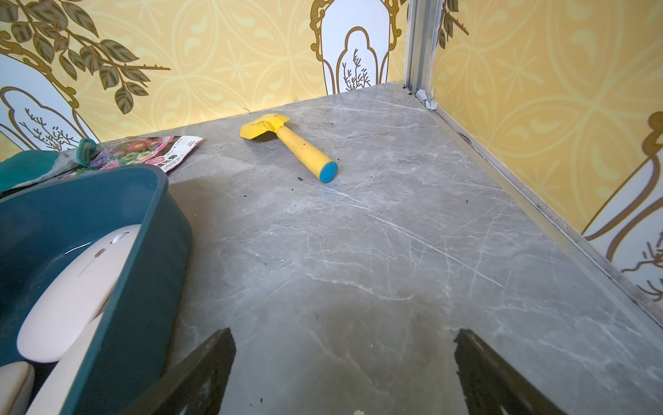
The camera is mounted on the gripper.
1. Tell me how far into the scene pixel 477,275 sits, measured from the camera.
Approximately 7.1 inches.
2. Does pixel 549,234 appear deeper in the image than pixel 129,14? Answer yes or no.
No.
3. What's farther from the viewpoint: pixel 315,242 or pixel 490,161?
Pixel 490,161.
4. Quick check: how far is pixel 498,133 from pixel 549,234?
Approximately 6.9 inches.
5. From this vantage point, how far off is pixel 552,282?
Approximately 6.8 inches.
6. Range to pixel 498,133?
Approximately 12.7 inches.
7. Calculate the distance from pixel 490,161 to pixel 315,242.
Approximately 11.5 inches.
